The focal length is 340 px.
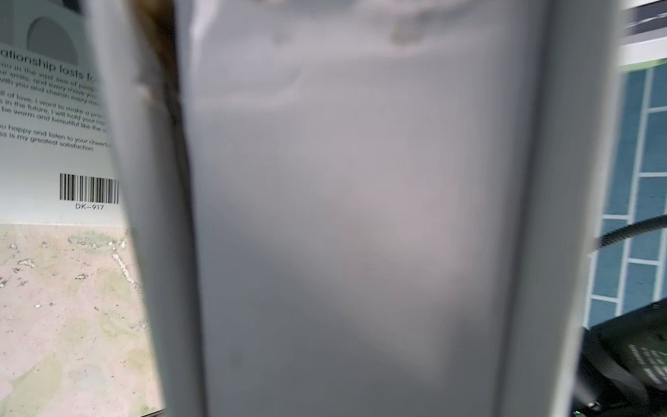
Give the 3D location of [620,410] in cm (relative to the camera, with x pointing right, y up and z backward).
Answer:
(21.9, -14.4, -25.0)

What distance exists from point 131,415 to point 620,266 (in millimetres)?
717

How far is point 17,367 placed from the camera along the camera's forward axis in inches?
10.29

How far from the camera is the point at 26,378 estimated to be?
0.265 m

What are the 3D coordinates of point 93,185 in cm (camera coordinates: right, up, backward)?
(-18.6, 1.6, -26.4)

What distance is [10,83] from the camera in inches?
9.07

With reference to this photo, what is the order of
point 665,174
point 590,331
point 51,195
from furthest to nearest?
point 665,174
point 590,331
point 51,195

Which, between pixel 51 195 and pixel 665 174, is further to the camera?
pixel 665 174

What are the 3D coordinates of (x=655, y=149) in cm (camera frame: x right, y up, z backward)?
(49.4, 8.3, -54.4)

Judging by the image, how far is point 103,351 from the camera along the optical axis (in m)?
0.306

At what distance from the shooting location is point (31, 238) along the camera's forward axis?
0.269 metres

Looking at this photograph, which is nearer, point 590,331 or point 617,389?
point 617,389

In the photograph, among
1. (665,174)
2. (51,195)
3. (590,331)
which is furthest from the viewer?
(665,174)

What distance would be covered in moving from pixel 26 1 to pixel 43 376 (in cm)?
26.6

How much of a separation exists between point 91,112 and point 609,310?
742 mm

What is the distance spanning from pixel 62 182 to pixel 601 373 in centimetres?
42.6

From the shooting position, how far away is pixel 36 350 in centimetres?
27.0

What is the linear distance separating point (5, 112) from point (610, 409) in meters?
0.479

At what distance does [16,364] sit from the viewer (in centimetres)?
26.1

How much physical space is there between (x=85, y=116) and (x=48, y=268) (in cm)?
12.3

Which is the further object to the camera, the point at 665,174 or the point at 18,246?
the point at 665,174

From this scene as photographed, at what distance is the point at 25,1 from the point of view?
23.8 cm

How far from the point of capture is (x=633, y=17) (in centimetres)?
27.2
